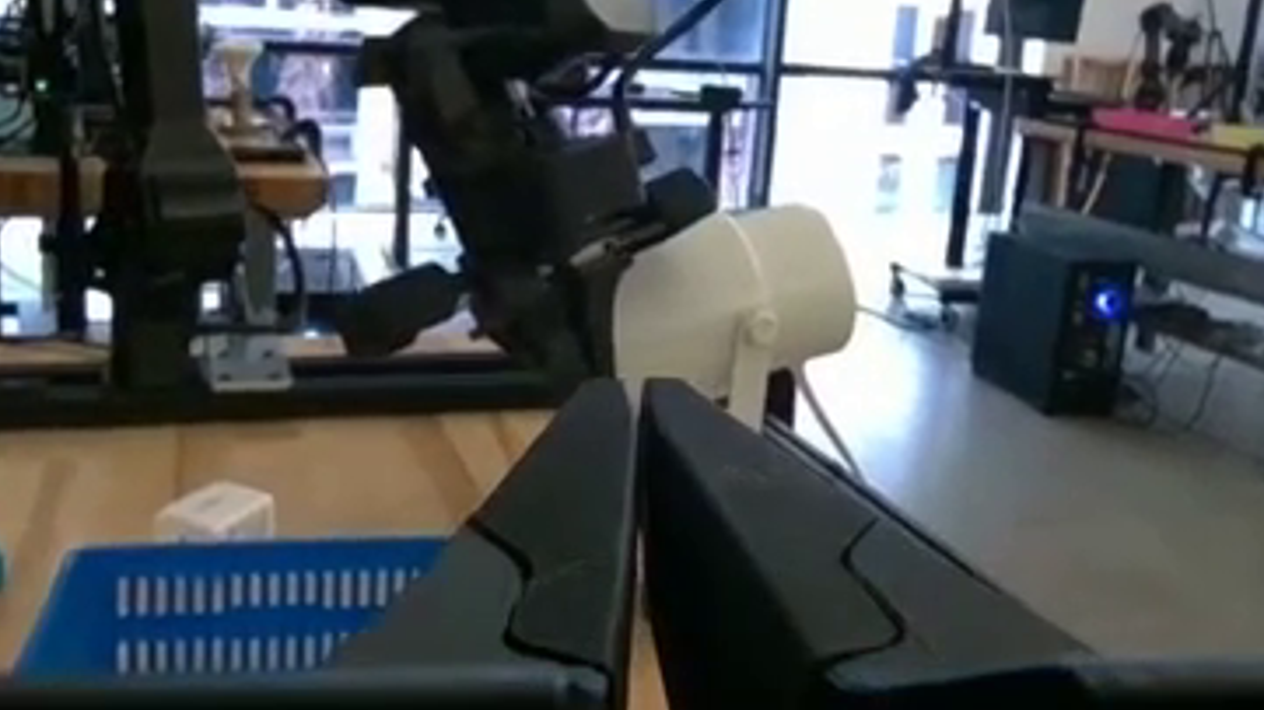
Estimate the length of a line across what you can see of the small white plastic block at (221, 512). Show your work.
Physical size ≈ 5.1 cm
Edge pixels: (159, 512), (271, 512)
Apparent size = 271 - 159 = 112 px
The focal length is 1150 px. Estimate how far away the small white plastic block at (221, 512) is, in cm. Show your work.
Depth = focal length × physical size / apparent size = 1150 × 5.1 / 112 = 52.4 cm
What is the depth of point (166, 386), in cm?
71.4
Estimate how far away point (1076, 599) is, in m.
2.240
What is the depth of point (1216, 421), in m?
3.233
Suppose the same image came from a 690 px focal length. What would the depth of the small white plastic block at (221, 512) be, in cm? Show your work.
Depth = focal length × physical size / apparent size = 690 × 5.1 / 112 = 31.4 cm
